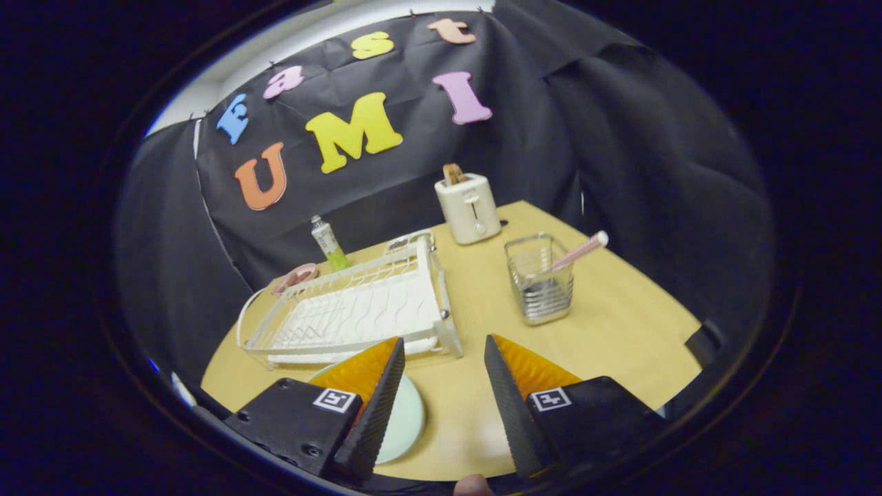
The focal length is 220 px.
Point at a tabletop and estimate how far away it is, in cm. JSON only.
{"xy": [607, 331], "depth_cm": 21.1}
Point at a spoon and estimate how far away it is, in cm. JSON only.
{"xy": [580, 251], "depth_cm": 19.9}
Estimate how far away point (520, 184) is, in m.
0.857
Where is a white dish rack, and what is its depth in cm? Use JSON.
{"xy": [358, 313], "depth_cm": 39.3}
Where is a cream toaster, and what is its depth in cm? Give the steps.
Pixel: (468, 207)
Opposite edges: (443, 216), (493, 199)
Size in pixels = √((493 − 443)² + (216 − 199)²) = 53 px
Real size ≈ 13.3 cm
Depth = focal length × real size / size in pixels = 220 × 13.3 / 53 = 55.2 cm
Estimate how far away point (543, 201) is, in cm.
89.2
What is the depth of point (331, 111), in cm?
62.5
